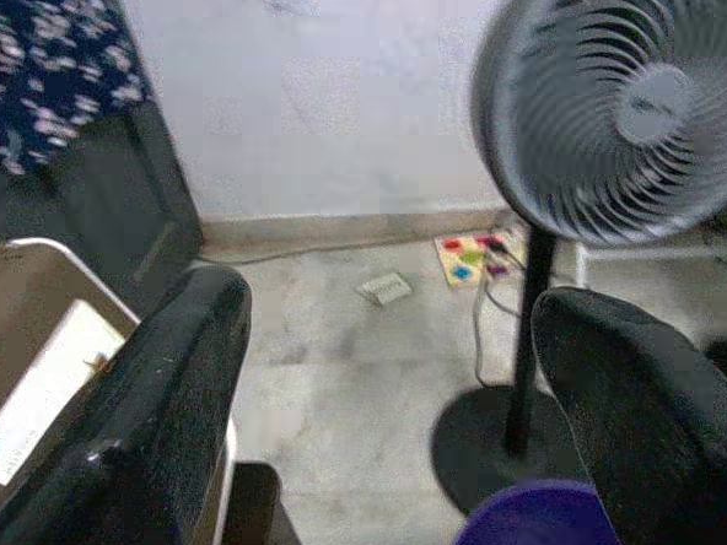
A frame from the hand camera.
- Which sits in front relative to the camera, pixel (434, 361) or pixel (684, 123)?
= pixel (684, 123)
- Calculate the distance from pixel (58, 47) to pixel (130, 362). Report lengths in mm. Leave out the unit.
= 999
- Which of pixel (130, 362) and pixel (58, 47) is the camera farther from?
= pixel (58, 47)
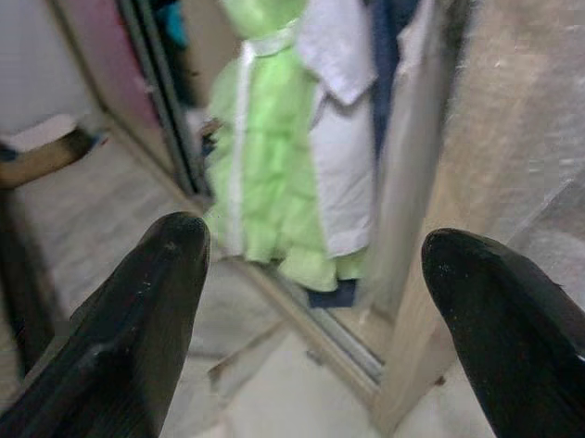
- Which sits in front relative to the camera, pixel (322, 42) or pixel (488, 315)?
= pixel (488, 315)
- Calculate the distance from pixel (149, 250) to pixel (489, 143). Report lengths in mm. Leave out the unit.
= 239
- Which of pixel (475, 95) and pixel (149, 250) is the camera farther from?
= pixel (475, 95)
